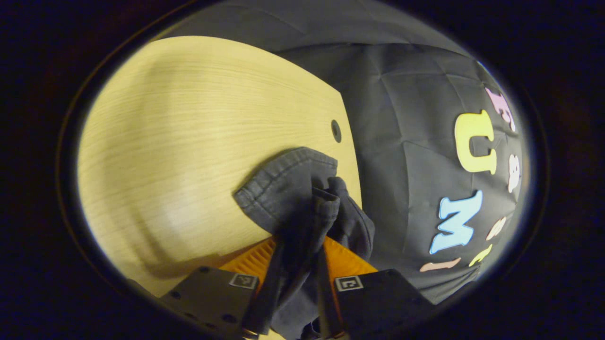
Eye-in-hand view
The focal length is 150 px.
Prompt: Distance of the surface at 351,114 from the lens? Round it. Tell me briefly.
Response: Maybe 66 centimeters.

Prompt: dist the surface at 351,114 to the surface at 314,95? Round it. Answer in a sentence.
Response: They're about 47 centimeters apart.

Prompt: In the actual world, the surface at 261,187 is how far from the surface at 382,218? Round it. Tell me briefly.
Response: About 72 centimeters.

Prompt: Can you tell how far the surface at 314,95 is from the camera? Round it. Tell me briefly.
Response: Somewhere near 26 centimeters.

